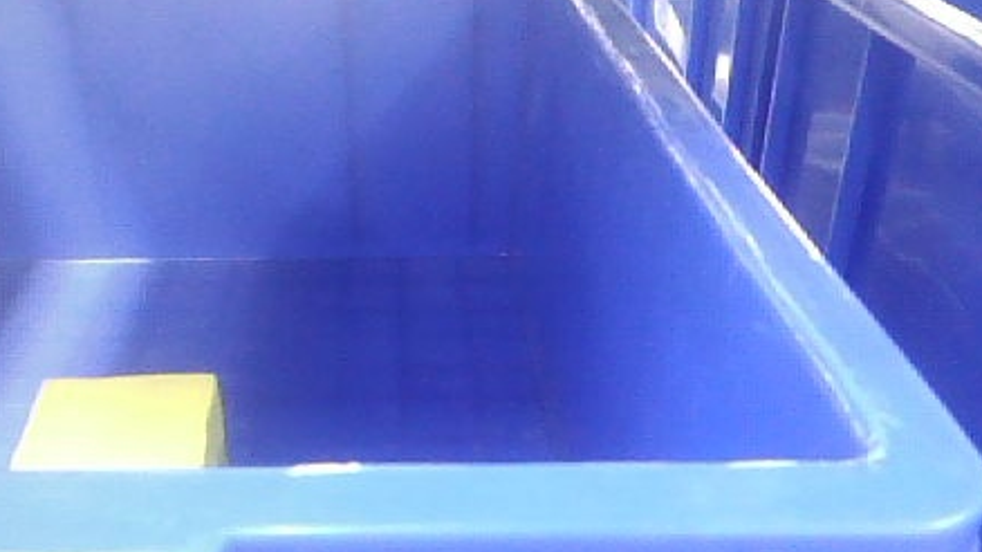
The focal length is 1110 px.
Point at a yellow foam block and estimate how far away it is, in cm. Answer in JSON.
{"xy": [119, 420], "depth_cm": 37.0}
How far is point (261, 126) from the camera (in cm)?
55.3
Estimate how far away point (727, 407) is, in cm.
24.9
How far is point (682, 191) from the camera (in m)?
0.28
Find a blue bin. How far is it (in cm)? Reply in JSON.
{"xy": [393, 526], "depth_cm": 16.2}
